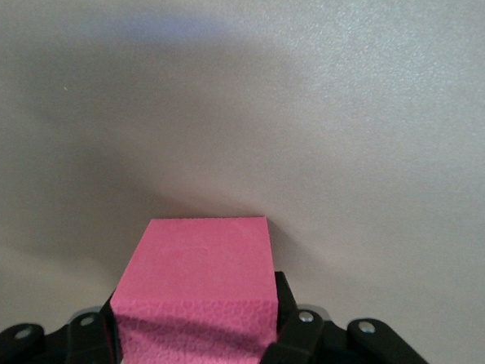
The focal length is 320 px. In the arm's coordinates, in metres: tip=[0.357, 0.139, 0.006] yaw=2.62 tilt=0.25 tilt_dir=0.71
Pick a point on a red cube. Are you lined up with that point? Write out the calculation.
Red cube: at (198, 287)
Going straight down, the gripper lands at: (208, 267)
Error right in the image ≈ 0.004 m
Error up in the image ≈ 0.030 m (as if seen from straight overhead; perspective puts the point's pixel below the landing spot)
Image right, in the arm's axes = (cos(yaw), sin(yaw)) = (cos(2.62), sin(2.62)) = (-0.867, 0.498)
Image up, in the arm's axes = (-sin(yaw), cos(yaw)) = (-0.498, -0.867)
Move = error right × image right + error up × image up = 0.004 × (-0.867, 0.498) + 0.030 × (-0.498, -0.867) = (-0.018, -0.024) m
New position = tip + move = (0.357, 0.139) + (-0.018, -0.024) = (0.339, 0.115) m
Length of the move = √((-0.018)² + (-0.024)²) = 0.030 m
Lined up (within 0.02 m)? 0.030 ≥ 0.02, so no
